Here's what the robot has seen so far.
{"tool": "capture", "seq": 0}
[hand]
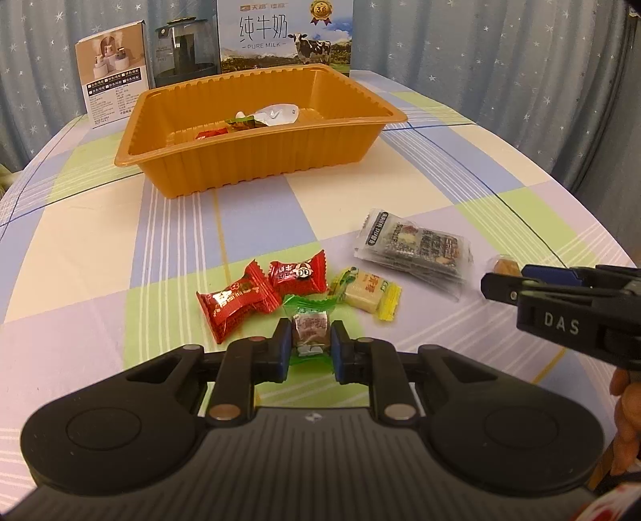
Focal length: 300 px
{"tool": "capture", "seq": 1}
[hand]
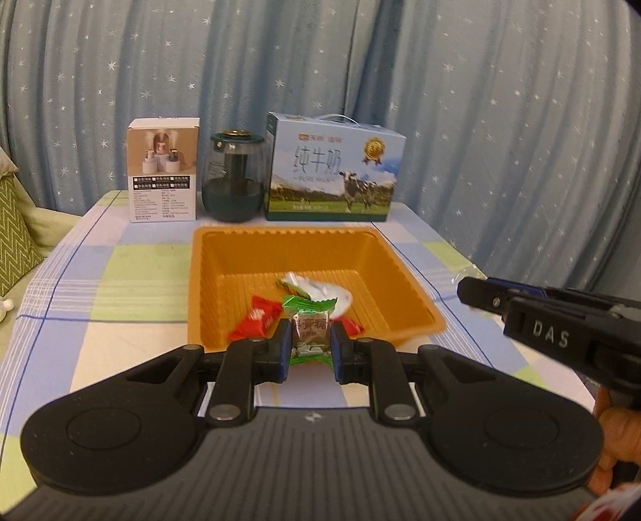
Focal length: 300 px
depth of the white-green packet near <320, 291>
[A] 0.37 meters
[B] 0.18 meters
A
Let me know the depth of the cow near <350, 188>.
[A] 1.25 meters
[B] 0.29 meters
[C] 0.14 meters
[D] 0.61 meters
D
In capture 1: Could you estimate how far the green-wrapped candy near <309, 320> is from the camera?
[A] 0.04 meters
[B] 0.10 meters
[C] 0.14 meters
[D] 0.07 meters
C
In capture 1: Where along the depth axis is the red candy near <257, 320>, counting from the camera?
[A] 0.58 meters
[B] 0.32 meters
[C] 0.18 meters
B
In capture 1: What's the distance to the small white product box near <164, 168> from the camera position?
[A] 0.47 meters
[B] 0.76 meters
A
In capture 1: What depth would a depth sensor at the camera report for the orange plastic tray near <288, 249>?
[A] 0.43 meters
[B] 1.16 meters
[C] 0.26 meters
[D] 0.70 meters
A
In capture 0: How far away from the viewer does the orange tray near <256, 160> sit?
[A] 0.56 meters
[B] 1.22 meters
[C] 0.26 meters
C
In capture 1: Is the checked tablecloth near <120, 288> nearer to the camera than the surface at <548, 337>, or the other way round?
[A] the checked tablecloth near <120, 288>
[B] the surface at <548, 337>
B
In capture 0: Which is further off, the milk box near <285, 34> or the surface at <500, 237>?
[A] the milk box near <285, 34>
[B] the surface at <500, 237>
A
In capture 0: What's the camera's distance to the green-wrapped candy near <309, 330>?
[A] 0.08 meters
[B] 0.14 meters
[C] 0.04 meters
B
